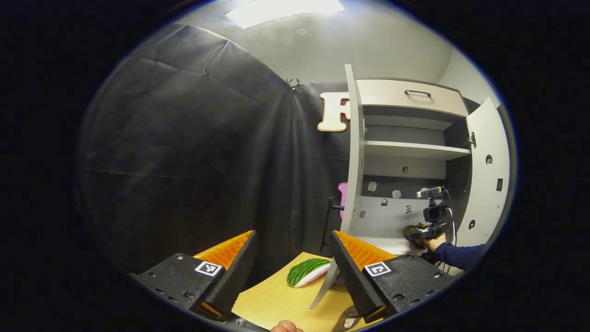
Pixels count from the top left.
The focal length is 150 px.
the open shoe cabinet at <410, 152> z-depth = 43 centimetres.
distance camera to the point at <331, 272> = 23 centimetres.
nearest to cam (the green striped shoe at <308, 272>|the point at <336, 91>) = The green striped shoe at <308, 272>.
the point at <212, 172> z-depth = 41 centimetres.
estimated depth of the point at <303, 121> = 93 centimetres.
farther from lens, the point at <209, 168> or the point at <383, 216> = The point at <383, 216>.
